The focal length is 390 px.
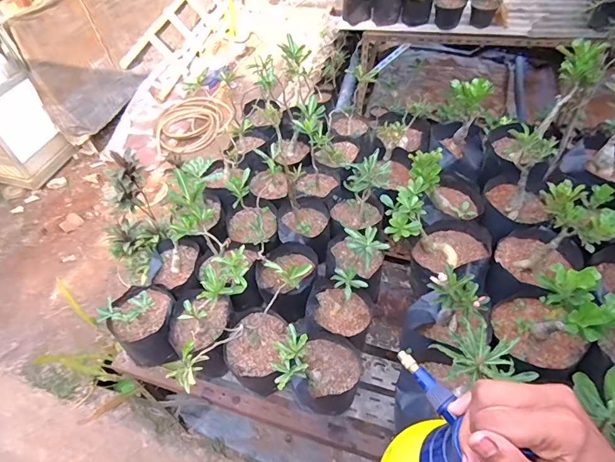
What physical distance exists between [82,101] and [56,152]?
346 mm

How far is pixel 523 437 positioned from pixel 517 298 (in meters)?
0.771

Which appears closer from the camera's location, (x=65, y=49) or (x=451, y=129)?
(x=451, y=129)

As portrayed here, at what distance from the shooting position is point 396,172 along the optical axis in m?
1.235

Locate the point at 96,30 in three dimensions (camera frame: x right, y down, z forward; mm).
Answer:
(-1261, -1197, 2348)

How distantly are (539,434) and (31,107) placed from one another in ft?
8.909

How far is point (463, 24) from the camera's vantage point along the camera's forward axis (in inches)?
78.06

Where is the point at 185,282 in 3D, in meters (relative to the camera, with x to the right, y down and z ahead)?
(-0.315, 0.132, 1.010)

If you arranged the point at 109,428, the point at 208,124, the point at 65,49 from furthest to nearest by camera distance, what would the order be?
the point at 208,124
the point at 65,49
the point at 109,428

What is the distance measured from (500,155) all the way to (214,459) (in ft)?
4.510

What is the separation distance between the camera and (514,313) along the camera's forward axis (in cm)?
87.4

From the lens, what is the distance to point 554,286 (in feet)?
2.320

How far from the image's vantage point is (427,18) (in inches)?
79.58

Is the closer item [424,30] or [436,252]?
[436,252]

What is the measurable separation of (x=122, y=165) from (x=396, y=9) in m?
1.640

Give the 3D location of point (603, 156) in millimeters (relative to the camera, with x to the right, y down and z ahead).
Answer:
(854, -215, 1133)

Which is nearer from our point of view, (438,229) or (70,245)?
(438,229)

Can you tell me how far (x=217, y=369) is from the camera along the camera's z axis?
0.992 m

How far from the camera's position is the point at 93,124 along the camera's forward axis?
2.404 meters

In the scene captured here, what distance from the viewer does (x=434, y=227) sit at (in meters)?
1.072

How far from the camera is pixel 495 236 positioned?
39.73 inches

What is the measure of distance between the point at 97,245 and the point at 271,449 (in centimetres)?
135.4

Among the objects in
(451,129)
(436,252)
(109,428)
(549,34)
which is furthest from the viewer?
(549,34)
